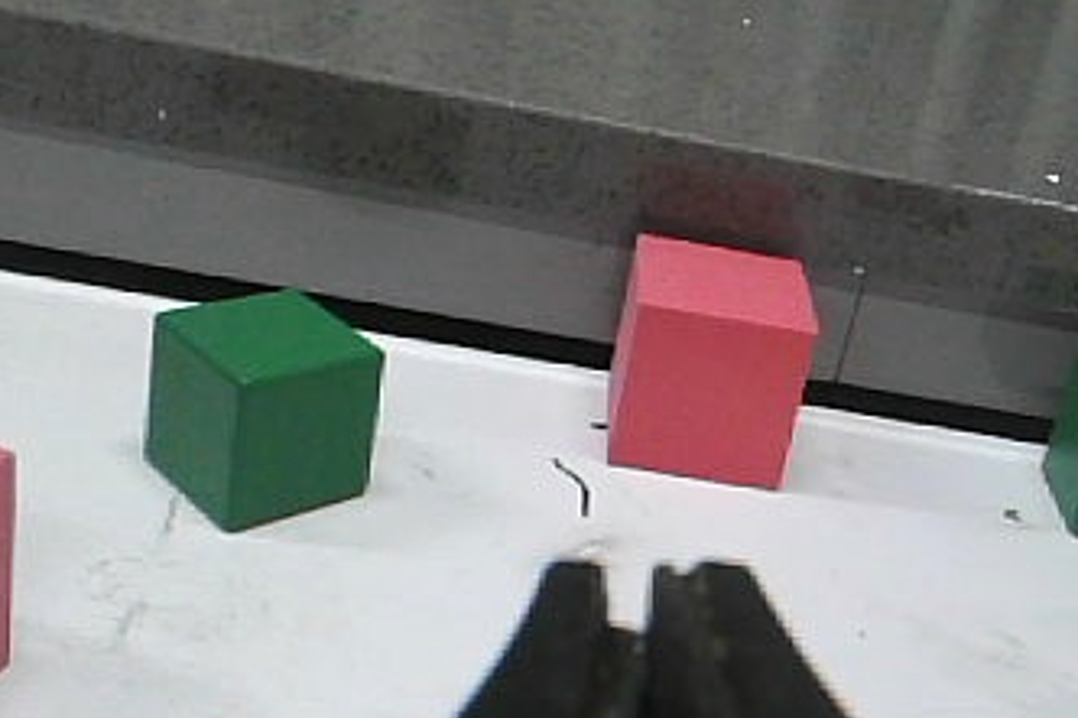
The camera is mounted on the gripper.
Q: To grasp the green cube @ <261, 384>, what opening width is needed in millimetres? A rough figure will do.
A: 64
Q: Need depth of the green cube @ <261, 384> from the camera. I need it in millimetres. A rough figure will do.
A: 435
